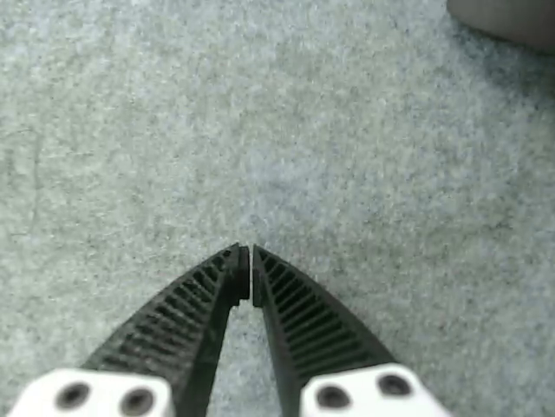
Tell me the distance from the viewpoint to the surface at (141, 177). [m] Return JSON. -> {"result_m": 0.141}
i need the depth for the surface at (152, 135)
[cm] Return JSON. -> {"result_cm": 14.2}
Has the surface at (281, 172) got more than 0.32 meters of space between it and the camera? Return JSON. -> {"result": false}
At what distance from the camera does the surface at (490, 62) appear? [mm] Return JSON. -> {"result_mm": 137}
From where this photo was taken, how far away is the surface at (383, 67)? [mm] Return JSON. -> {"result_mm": 139}
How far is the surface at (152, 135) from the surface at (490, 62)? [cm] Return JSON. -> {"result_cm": 12.1}
